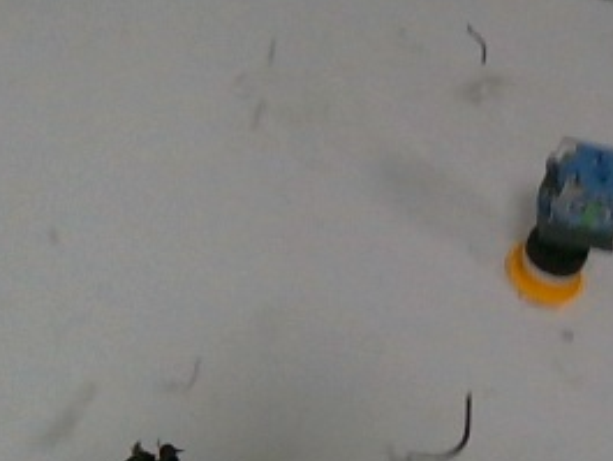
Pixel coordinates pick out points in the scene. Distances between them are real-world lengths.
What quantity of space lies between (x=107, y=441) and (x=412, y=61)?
0.283m

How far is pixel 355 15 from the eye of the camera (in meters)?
0.552

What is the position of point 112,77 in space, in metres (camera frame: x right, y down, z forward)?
(-0.095, -0.076, 0.486)

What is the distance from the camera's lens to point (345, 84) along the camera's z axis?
511 millimetres

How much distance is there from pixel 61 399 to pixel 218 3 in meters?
0.262

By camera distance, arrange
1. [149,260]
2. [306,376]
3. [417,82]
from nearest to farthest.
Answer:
[306,376] < [149,260] < [417,82]

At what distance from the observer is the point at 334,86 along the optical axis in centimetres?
50.8

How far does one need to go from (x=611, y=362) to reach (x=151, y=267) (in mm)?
211

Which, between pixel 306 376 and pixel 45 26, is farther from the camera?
pixel 45 26

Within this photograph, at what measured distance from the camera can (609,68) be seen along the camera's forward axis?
22.07 inches

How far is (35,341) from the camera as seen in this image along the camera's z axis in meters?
0.379

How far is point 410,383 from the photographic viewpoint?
39.0cm

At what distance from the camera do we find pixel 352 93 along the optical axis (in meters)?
0.506

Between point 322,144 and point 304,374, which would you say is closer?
point 304,374

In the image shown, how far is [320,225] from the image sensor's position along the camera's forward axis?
1.448ft

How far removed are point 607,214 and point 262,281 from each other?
6.03 inches

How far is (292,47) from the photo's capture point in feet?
1.719

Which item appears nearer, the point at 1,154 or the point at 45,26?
the point at 1,154

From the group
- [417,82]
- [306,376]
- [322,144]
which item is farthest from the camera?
[417,82]

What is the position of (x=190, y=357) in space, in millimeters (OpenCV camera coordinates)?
(-45, 52, 383)

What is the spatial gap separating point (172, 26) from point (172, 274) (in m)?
0.169

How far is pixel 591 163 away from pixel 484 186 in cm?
9.8

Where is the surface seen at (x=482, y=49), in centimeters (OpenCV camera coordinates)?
(10.6, -10.9, 55.1)
